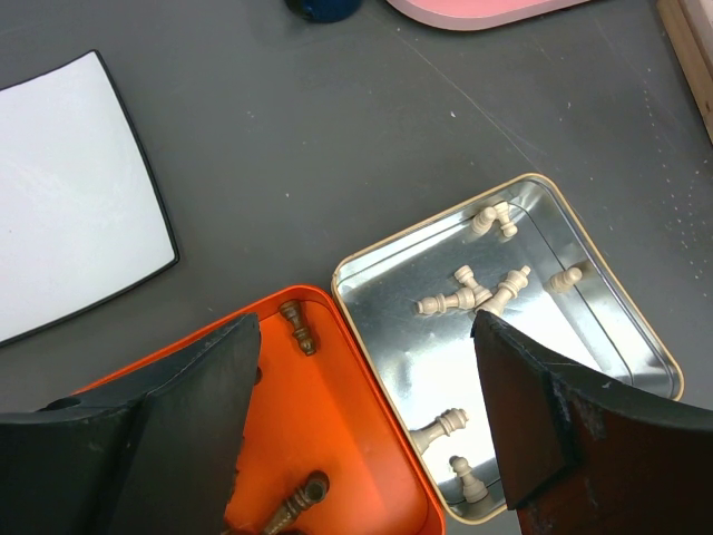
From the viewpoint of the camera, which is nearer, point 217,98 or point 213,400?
point 213,400

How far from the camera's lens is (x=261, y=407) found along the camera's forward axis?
313 mm

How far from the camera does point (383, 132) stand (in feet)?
1.275

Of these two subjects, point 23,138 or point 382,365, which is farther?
point 23,138

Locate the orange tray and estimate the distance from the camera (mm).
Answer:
(345,425), 312 mm

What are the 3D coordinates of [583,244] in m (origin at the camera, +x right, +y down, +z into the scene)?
(0.160, -0.017, 0.314)

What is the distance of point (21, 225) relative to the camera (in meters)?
0.332

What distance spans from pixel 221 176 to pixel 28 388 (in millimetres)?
212

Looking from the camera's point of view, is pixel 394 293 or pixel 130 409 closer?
pixel 130 409

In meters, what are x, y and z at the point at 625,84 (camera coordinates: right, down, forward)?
(0.256, -0.179, 0.418)

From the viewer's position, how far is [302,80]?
400 millimetres

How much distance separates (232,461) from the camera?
119 millimetres

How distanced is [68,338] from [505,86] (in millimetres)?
429

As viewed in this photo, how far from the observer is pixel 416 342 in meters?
0.332

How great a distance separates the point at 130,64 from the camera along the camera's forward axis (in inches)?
15.57

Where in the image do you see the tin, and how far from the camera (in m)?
(624, 302), 0.300 m

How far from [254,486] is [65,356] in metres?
0.170

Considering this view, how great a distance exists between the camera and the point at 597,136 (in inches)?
15.72

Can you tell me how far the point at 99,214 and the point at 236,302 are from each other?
127mm
